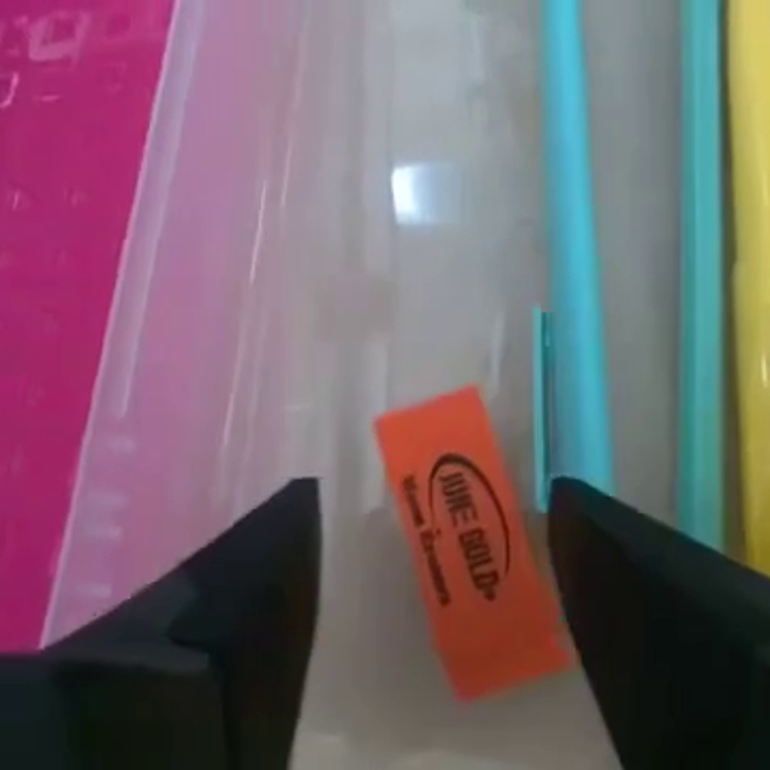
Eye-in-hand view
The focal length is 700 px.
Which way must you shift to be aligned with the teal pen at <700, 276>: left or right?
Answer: Right, as far as I can tell.
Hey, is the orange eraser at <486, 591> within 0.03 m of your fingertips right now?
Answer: Yep
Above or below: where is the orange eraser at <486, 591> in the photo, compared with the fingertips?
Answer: In the photo, the orange eraser at <486, 591> is below the fingertips.
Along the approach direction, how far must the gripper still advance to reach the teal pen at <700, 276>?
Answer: Still 2.3 cm.
